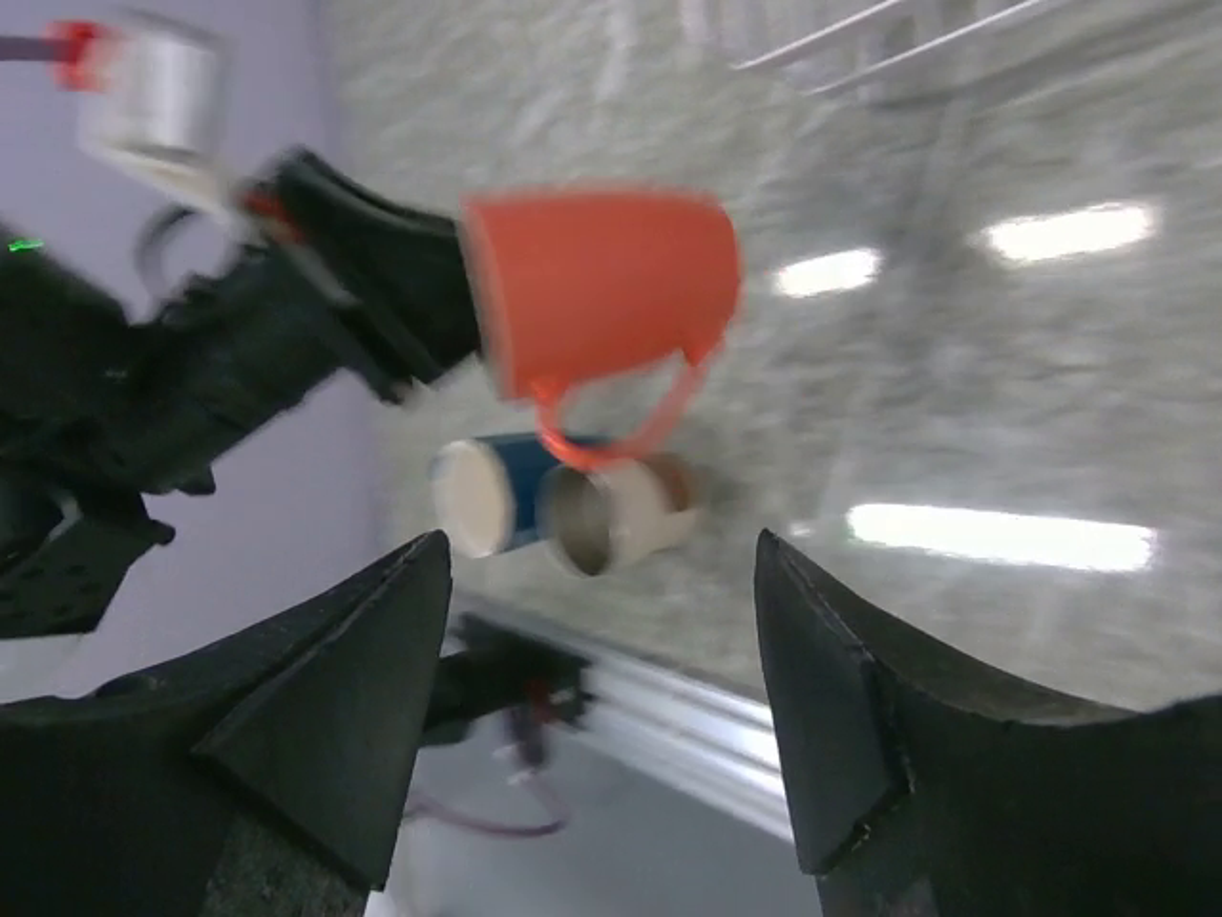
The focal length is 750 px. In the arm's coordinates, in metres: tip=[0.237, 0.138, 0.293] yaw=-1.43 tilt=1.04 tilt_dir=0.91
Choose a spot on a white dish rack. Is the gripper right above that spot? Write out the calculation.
White dish rack: pixel (825, 46)
Where the gripper would land: (1112, 411)
Offset right in the picture ~ -0.086 m
Offset up in the picture ~ 0.148 m
Picture right, in the arm's axes = (cos(yaw), sin(yaw)) = (cos(-1.43), sin(-1.43)) = (0.140, -0.990)
Picture up, in the arm's axes = (-sin(yaw), cos(yaw)) = (0.990, 0.140)
Move = offset right * picture right + offset up * picture up = -0.086 * (0.140, -0.990) + 0.148 * (0.990, 0.140) = (0.134, 0.106) m
New position = tip + move = (0.237, 0.138) + (0.134, 0.106) = (0.371, 0.244) m
Distance to move = sqrt(0.134**2 + 0.106**2) = 0.171 m
Lined up (within 0.02 m)? 0.171 >= 0.02, so no
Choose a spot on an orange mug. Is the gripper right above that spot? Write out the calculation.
Orange mug: pixel (608, 281)
Where the gripper would land: (1112, 411)
Offset right in the picture ~ -0.105 m
Offset up in the picture ~ 0.054 m
Picture right, in the arm's axes = (cos(yaw), sin(yaw)) = (cos(-1.43), sin(-1.43)) = (0.140, -0.990)
Picture up, in the arm's axes = (-sin(yaw), cos(yaw)) = (0.990, 0.140)
Move = offset right * picture right + offset up * picture up = -0.105 * (0.140, -0.990) + 0.054 * (0.990, 0.140) = (0.039, 0.112) m
New position = tip + move = (0.237, 0.138) + (0.039, 0.112) = (0.276, 0.250) m
Distance to move = sqrt(0.039**2 + 0.112**2) = 0.119 m
Lined up (within 0.02 m)? 0.119 >= 0.02, so no
